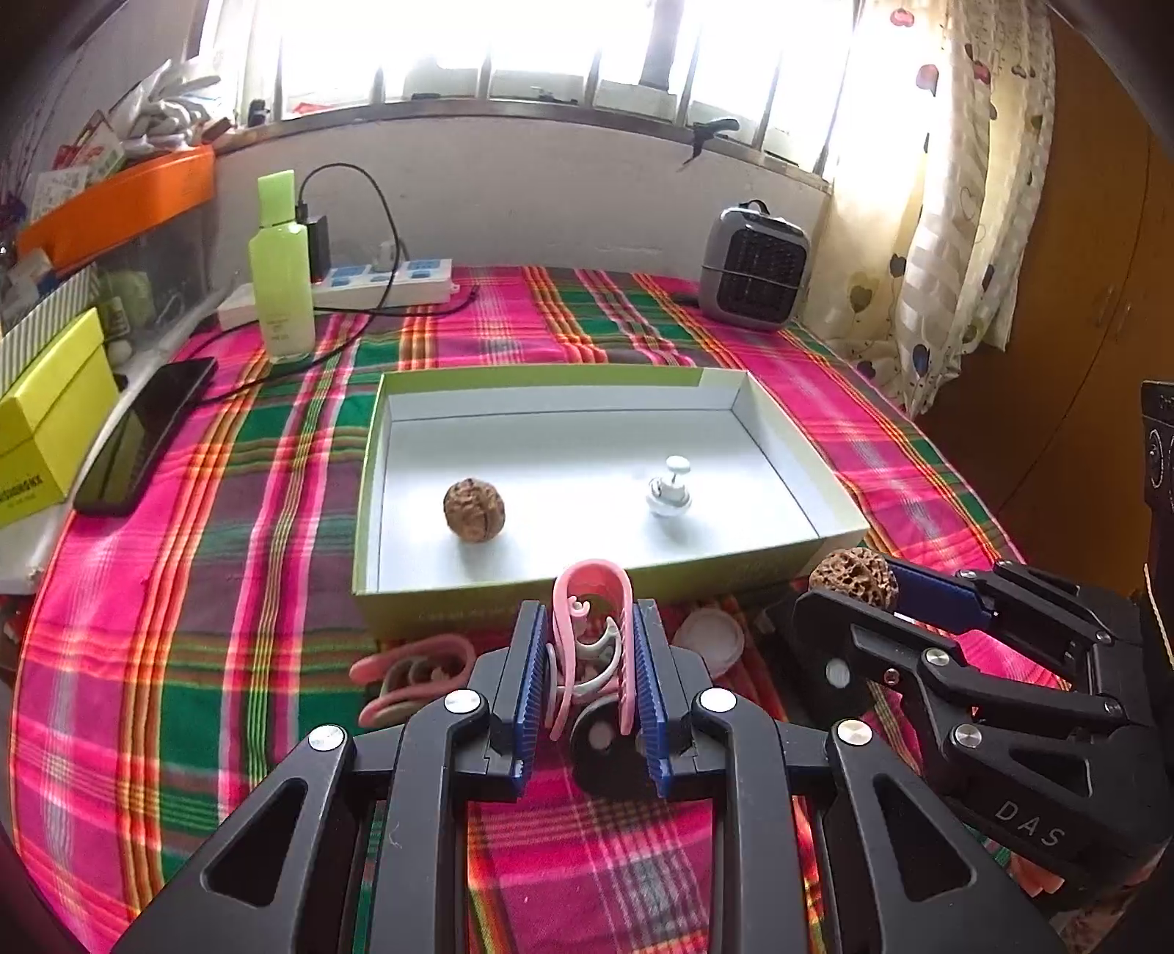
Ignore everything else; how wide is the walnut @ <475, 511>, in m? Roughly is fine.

My estimate is 0.03 m.

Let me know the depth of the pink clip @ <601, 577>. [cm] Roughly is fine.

Roughly 12 cm.

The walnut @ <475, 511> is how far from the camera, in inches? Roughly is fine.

The walnut @ <475, 511> sits about 7 in away.

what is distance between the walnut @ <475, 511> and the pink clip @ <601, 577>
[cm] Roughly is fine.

About 9 cm, straight-line.

